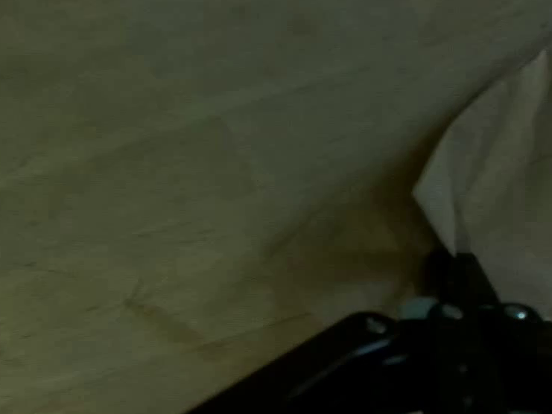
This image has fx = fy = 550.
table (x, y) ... column 130, row 145
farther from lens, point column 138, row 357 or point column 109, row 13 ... point column 138, row 357
